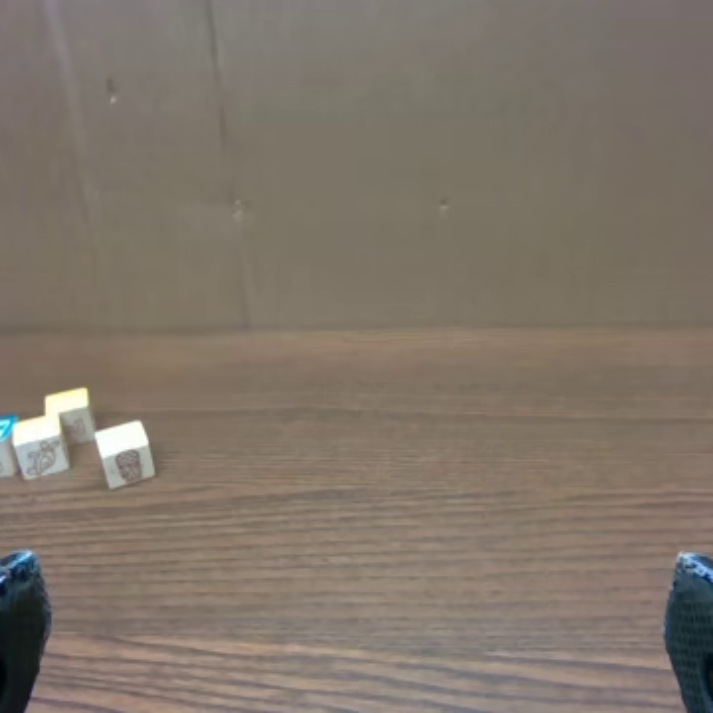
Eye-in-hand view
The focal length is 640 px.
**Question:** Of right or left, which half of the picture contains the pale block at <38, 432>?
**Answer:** left

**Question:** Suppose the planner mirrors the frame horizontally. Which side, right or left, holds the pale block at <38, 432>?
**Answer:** right

